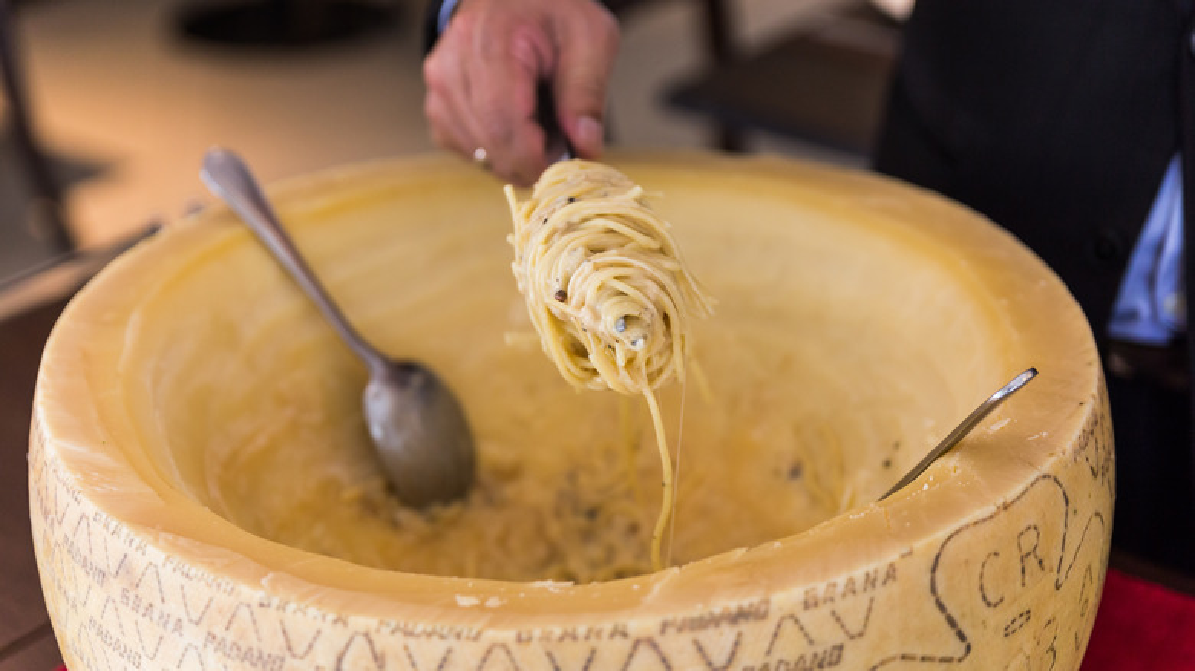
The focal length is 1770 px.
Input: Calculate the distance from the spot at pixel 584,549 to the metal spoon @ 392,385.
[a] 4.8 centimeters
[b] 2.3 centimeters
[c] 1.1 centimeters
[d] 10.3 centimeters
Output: d
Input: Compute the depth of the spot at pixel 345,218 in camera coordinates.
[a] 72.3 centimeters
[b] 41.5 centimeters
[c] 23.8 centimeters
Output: a
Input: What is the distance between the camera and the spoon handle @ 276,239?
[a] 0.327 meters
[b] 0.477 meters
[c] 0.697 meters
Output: c
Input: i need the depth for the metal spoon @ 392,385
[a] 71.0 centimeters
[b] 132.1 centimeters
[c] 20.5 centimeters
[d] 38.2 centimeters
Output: a
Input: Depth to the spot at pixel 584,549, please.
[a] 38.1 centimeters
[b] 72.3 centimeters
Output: b
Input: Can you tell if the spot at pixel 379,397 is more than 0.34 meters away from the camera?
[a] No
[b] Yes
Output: b
